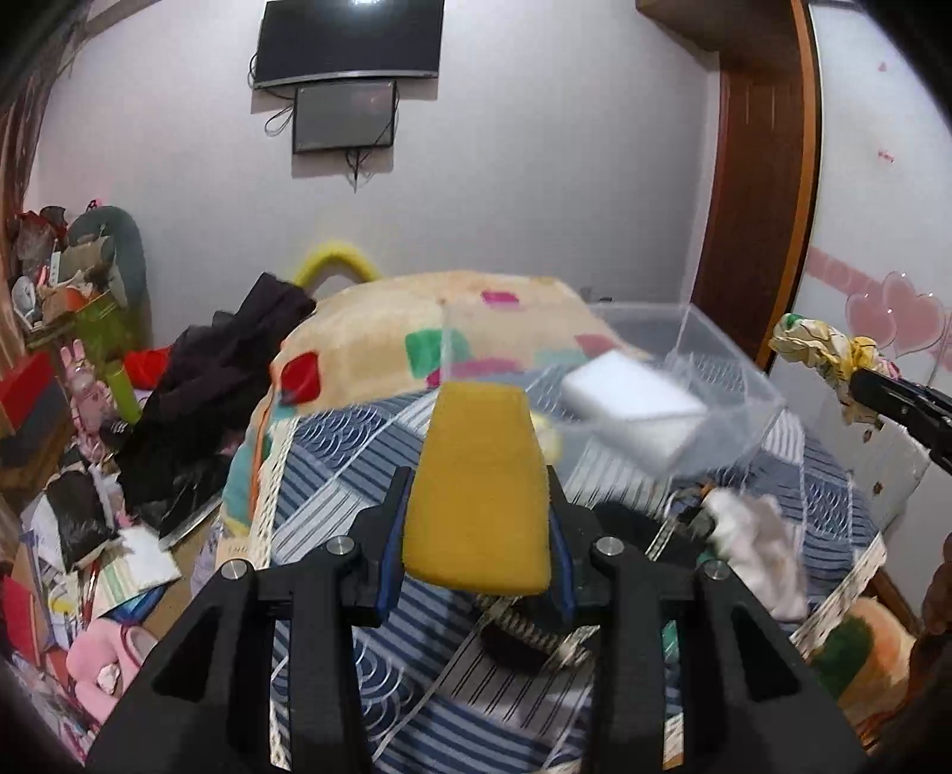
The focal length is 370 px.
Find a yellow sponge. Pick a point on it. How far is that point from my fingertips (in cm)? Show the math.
Where the fingertips would meet: at (476, 480), depth: about 13.1 cm
Yellow sponge: at (477, 509), depth: about 9.3 cm
Ahead = object depth - fingertip depth = 9.3 - 13.1 = -3.8 cm
Right of the fingertips: about 0.0 cm
Down from the fingertips: about -0.2 cm
Straight-line distance = sqrt(ahead^2 + right^2 + down^2) = sqrt((-3.8)^2 + 0.0^2 + (-0.2)^2) = 3.8 cm
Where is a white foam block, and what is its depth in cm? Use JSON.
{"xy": [619, 390], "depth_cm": 28.5}
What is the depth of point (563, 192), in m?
1.55
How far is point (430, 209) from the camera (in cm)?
141.3
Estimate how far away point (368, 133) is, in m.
1.10
